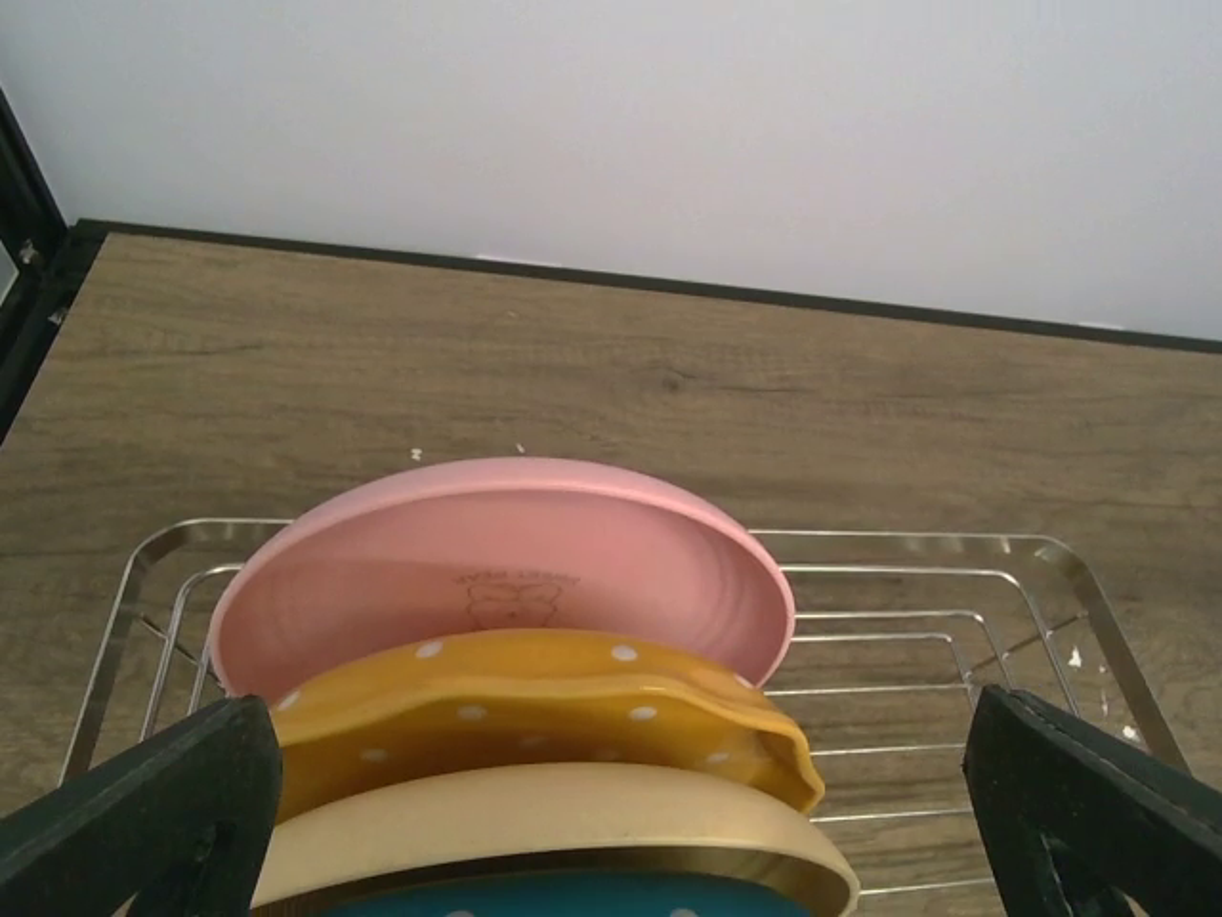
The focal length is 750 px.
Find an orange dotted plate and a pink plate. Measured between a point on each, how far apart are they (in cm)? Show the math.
Orange dotted plate: at (493, 698), depth ~ 17.2 cm
Pink plate: at (417, 554), depth ~ 24.6 cm
Offset across the image ~ 4.5 cm
Depth offset = 24.6 - 17.2 = 7.4 cm
Distance = sqrt(offset across the image**2 + depth offset**2) = sqrt(4.5**2 + 7.4**2) = 8.7 cm
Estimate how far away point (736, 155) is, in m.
0.517
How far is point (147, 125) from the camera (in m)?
0.466
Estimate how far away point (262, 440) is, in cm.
42.5
